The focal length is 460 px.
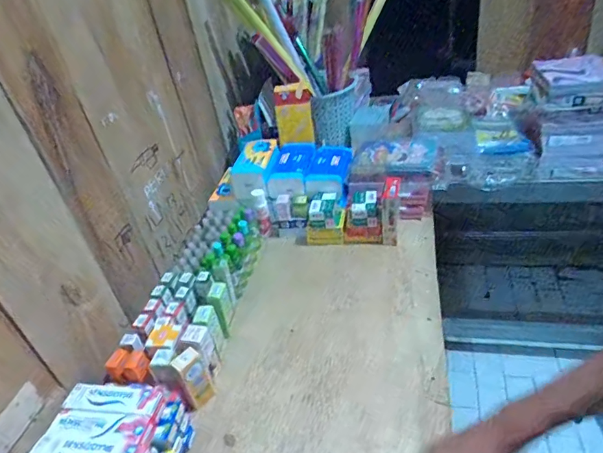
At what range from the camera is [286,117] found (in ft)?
4.529

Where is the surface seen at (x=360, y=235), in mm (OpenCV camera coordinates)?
(144, 23, 1117)

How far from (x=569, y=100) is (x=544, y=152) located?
16.0 centimetres

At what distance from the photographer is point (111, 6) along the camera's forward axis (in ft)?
3.170

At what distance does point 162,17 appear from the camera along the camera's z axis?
116.8 cm

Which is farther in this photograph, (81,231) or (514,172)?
(514,172)

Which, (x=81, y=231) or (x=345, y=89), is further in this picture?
(x=345, y=89)

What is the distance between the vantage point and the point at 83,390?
760 millimetres

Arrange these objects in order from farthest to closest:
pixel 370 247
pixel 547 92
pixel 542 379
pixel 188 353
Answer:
pixel 542 379, pixel 547 92, pixel 370 247, pixel 188 353

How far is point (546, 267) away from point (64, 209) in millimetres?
1734

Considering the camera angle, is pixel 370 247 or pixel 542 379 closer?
pixel 370 247

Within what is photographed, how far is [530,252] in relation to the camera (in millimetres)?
1762

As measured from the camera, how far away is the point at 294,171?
1186mm

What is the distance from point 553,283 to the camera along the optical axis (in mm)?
1878

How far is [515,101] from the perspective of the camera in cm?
155.4

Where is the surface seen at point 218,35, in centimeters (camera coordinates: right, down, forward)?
(-26.4, -61.1, 145.9)

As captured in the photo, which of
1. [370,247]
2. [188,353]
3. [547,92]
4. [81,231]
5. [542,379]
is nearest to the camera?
[188,353]

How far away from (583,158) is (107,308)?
128.3cm

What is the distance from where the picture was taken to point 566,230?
156.9 centimetres

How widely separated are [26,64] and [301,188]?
64.7cm

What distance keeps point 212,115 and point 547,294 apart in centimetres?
154.3

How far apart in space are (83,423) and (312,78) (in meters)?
1.234

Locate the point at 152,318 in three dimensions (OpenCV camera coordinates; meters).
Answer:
(-0.299, 0.185, 0.917)
